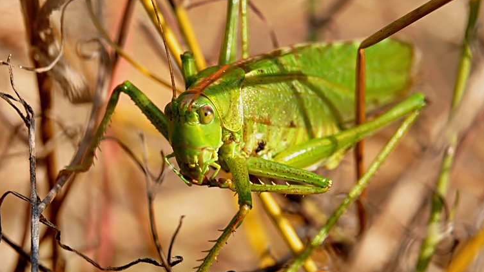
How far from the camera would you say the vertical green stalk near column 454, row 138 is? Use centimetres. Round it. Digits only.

11

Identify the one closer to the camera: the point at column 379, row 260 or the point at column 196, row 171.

point at column 196, row 171

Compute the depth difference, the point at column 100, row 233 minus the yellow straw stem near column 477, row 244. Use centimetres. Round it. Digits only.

3

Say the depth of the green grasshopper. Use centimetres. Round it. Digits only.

11

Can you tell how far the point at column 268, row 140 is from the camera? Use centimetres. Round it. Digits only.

11

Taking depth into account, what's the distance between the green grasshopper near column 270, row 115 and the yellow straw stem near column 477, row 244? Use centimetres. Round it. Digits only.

4

